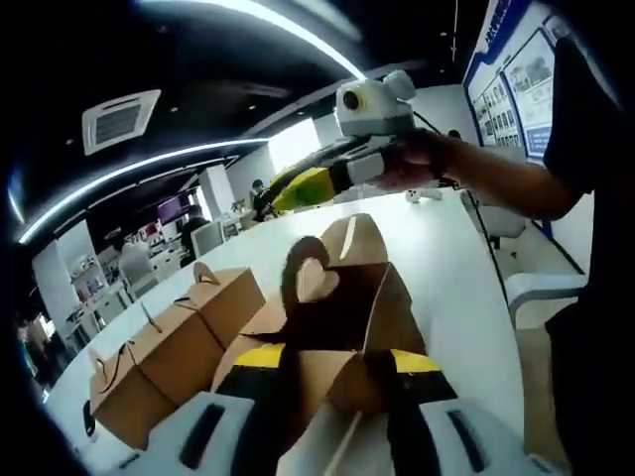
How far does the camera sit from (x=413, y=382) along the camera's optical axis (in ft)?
0.244

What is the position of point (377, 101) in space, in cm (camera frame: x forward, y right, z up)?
(15.9, 4.2, 14.8)

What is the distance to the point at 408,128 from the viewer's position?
0.181 metres

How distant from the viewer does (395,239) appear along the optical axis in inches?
17.11

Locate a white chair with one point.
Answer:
[541, 288]

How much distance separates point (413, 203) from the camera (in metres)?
0.677

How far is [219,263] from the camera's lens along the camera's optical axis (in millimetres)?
693

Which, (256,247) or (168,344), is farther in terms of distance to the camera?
(256,247)

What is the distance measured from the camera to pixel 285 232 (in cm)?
81.2

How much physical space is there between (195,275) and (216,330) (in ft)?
0.318

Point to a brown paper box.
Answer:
(343, 297)

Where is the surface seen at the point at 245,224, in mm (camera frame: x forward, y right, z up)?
(3923, -1764, 607)

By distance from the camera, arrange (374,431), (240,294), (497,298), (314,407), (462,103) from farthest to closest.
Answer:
(462,103) > (240,294) > (497,298) > (374,431) > (314,407)

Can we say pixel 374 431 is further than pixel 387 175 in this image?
No

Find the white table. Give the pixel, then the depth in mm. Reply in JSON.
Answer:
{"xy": [466, 288], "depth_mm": 225}

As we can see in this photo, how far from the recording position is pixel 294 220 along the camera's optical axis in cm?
101.0

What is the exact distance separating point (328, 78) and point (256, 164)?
10.351 ft

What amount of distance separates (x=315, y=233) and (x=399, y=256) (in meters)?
0.349

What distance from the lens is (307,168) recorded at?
202 mm

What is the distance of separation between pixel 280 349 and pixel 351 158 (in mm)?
153
